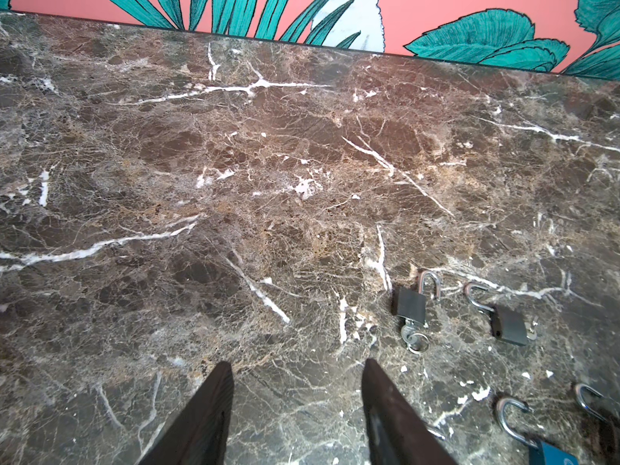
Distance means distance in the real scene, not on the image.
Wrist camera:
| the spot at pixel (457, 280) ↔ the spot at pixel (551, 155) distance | 288 mm |
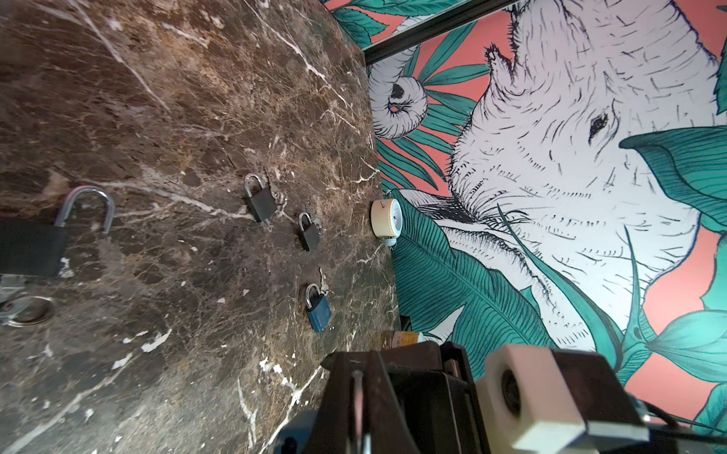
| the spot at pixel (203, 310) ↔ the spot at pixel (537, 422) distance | 249 mm |
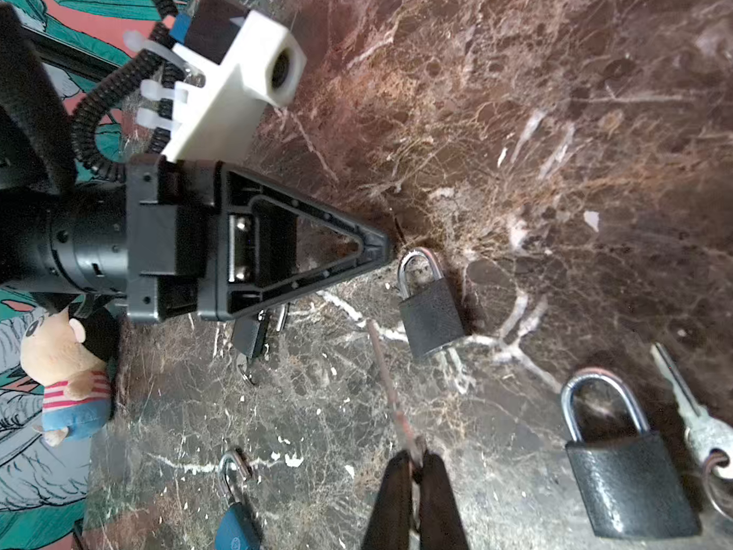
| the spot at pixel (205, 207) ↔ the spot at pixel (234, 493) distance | 244 mm |
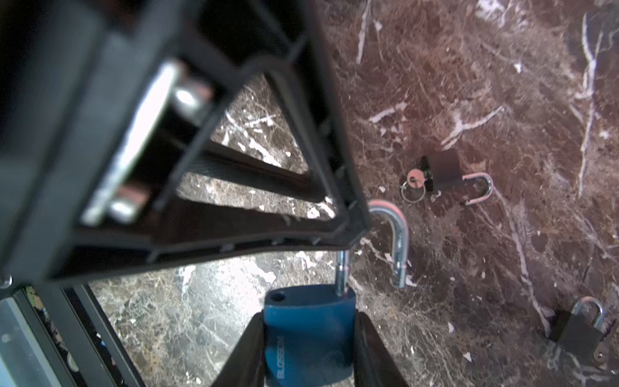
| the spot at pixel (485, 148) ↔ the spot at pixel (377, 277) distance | 156 mm |
